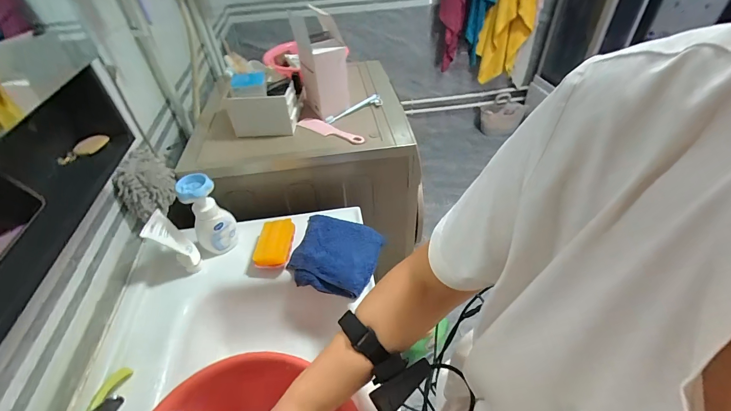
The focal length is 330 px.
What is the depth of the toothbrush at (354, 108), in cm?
96.5
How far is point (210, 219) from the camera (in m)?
0.686
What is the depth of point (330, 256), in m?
0.724
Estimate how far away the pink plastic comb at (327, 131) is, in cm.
89.0
